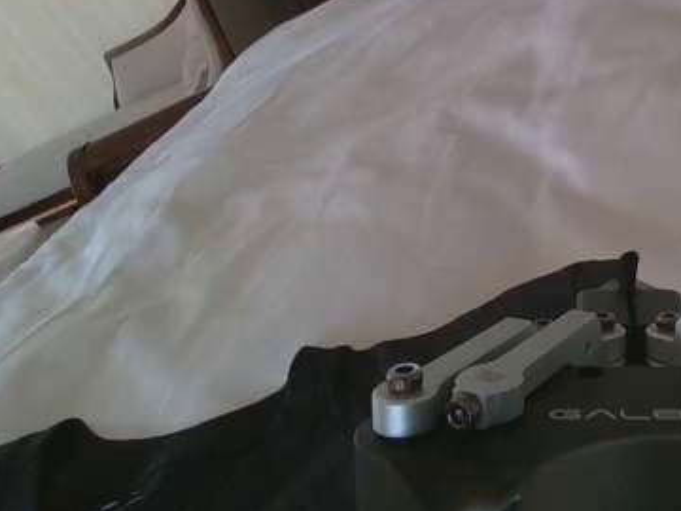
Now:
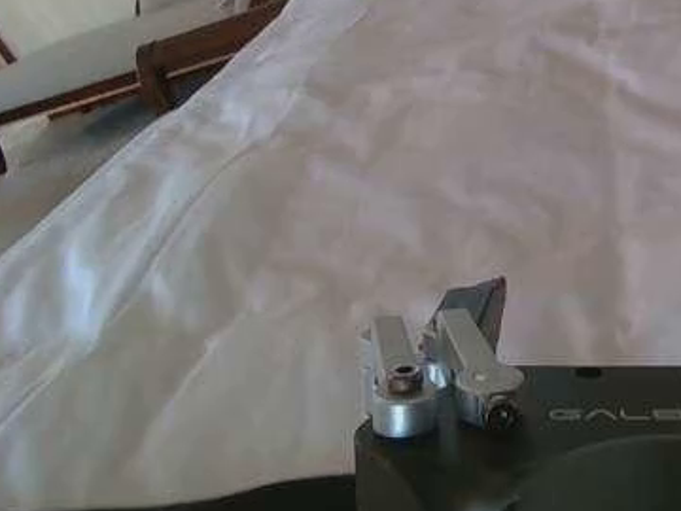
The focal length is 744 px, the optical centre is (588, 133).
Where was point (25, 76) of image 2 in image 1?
[0, 187]
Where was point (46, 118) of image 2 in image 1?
[34, 224]
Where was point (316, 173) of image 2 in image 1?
[120, 356]
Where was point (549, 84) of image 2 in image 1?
[457, 183]
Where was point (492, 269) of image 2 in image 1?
out of view
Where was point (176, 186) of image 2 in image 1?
out of view
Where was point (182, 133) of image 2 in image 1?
[35, 276]
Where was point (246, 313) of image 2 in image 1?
out of view
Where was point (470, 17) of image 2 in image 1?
[382, 88]
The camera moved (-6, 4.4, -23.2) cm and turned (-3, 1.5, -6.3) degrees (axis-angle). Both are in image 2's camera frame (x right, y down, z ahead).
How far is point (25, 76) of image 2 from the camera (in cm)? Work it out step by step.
In image 1: (0, 187)
Lens distortion: too large to triangulate
Estimated depth ≈ 328.4 cm
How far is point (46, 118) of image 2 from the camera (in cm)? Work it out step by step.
In image 1: (34, 224)
Lens distortion: too large to triangulate
Estimated depth ≈ 389.8 cm
